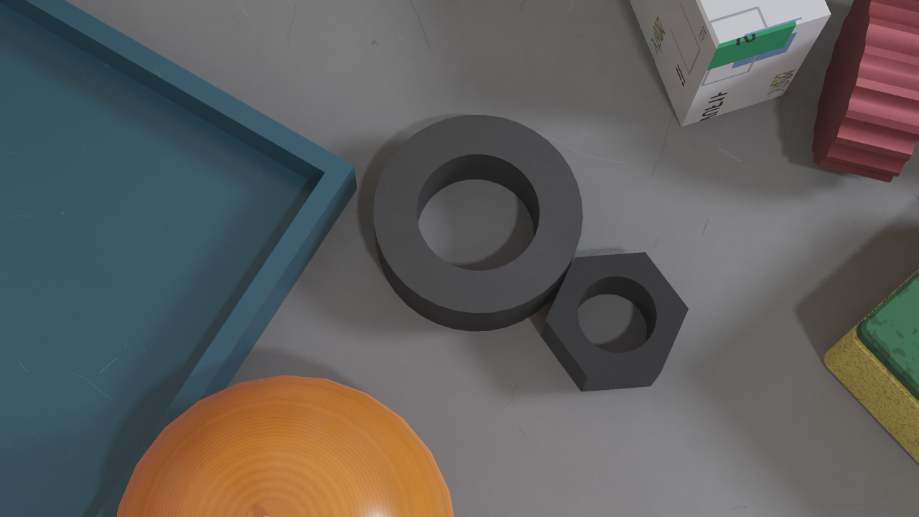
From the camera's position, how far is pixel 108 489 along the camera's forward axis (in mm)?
363

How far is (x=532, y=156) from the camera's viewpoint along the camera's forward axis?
376 millimetres

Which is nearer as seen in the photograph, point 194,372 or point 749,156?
point 194,372

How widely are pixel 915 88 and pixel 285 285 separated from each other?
0.549ft

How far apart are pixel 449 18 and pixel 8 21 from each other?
0.12m

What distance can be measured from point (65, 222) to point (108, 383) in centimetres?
4.6

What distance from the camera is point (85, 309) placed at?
1.237 feet

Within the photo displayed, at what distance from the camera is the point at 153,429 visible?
368 mm

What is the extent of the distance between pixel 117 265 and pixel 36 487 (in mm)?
61

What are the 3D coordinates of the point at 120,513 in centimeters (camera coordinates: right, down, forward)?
(-7.4, 5.6, 31.4)

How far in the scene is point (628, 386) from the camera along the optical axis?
14.77 inches

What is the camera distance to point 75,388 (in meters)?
0.37

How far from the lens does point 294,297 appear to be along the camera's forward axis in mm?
382

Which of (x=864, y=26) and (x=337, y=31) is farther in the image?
(x=337, y=31)

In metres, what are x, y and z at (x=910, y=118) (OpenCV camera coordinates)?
(0.113, -0.035, 0.358)

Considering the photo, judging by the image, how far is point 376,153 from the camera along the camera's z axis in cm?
39.5
